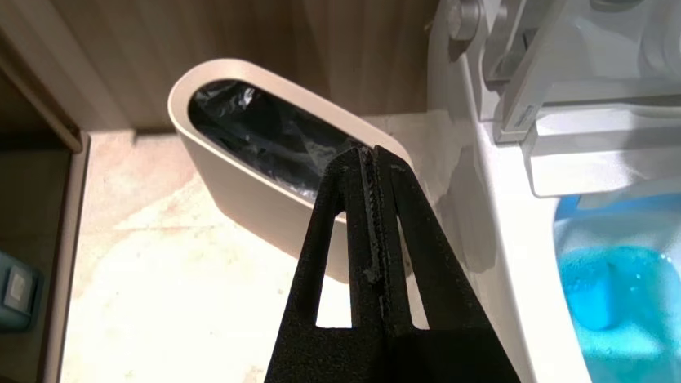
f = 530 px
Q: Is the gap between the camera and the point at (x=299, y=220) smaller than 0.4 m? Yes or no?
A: no
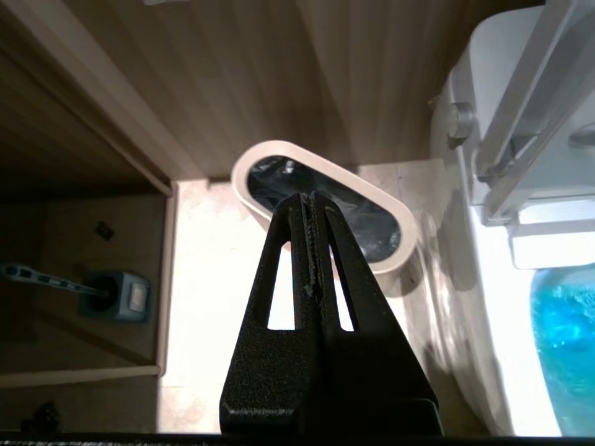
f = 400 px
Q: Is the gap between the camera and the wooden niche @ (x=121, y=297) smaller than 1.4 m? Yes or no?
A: yes
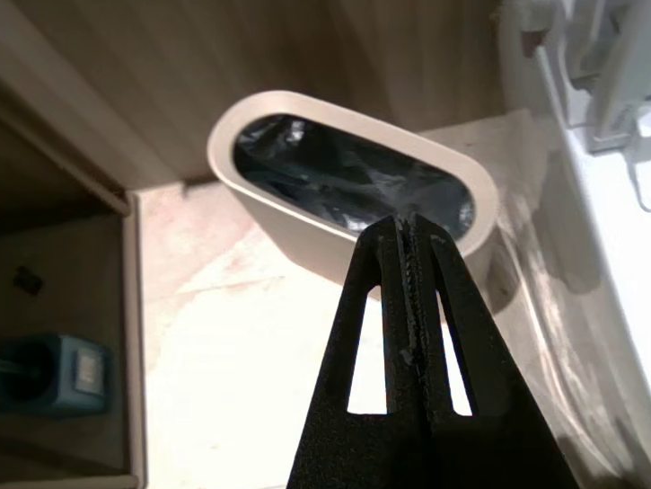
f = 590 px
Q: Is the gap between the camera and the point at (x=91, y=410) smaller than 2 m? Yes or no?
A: yes
